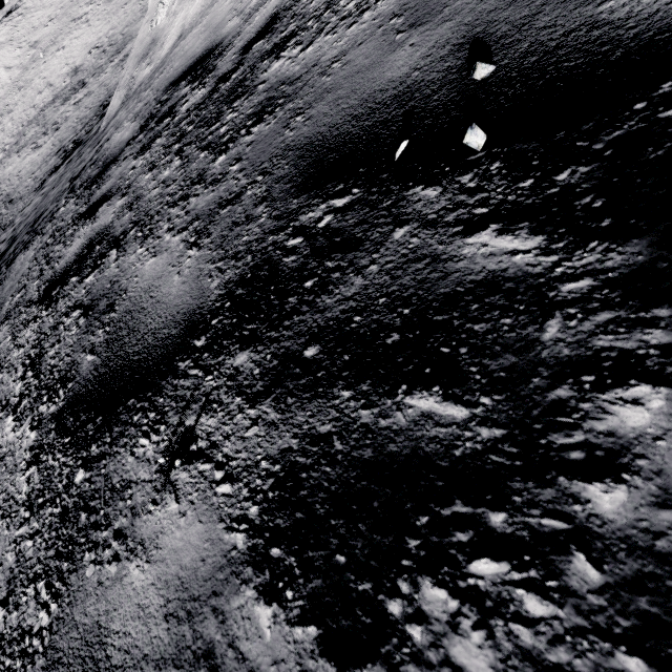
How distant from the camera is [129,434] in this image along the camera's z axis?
126cm

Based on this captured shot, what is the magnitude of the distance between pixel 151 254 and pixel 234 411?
1.44 metres

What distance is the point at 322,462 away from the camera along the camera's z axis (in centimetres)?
78

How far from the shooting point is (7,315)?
371 cm

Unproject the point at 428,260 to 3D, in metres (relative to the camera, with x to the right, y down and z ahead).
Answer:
(0.24, -0.20, 0.87)

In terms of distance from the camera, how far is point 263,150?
1786 millimetres

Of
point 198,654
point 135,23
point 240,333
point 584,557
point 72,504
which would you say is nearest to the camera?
point 584,557

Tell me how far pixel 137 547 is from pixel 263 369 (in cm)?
63

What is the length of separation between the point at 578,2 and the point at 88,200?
463cm

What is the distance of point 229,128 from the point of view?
89.0 inches

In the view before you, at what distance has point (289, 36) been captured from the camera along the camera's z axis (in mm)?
2406

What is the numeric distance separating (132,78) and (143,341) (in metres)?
7.98

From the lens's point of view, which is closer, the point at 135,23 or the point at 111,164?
the point at 111,164

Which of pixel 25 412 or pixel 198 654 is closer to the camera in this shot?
pixel 198 654

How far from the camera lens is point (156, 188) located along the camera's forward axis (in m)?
2.56

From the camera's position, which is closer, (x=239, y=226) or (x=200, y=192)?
(x=239, y=226)

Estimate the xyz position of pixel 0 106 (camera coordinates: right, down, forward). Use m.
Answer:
(-46.65, -31.90, 46.72)

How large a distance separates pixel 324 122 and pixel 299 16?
1635 mm

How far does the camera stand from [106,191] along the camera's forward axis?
11.6 ft

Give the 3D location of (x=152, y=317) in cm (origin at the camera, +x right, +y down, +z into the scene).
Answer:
(-87, -9, 160)

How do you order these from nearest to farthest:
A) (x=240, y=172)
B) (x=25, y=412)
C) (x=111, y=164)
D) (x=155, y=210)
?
(x=240, y=172) < (x=25, y=412) < (x=155, y=210) < (x=111, y=164)

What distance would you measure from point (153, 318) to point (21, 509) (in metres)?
0.99

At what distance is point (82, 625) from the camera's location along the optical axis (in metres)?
0.96
